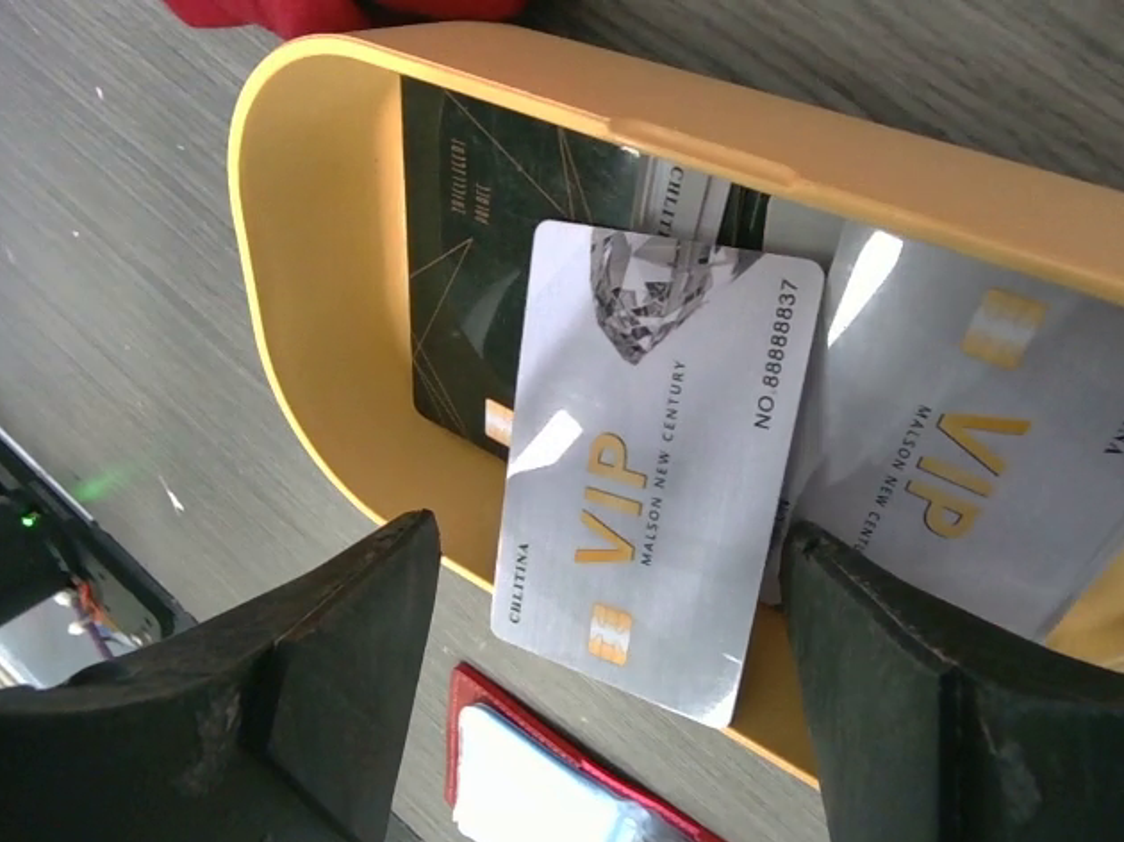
**Question:** Toward the red card holder at (471, 687): must the tucked VIP card at (671, 321) shift left or right in the frame?
**Answer:** left

**Question:** With the camera as the reference point, is the tucked VIP card at (671, 321) closer or farther than the red card holder at (471, 687)?
**Answer:** closer

**Question:** In the image, should the red card holder at (471, 687) move up or down to reach the VIP credit card at (1017, 409)?
**Answer:** up

**Question:** in the picture, is the tucked VIP card at (671, 321) down or up relative to the red card holder at (471, 687)?
**Answer:** up

**Question:** To bring the VIP credit card at (1017, 409) to the red card holder at (471, 687), should the robot move it toward the left or the right side of the image?
**Answer:** left

**Question:** depth check: moving the VIP credit card at (1017, 409) to the red card holder at (471, 687), does it go closer to the camera or farther from it?
**Answer:** farther

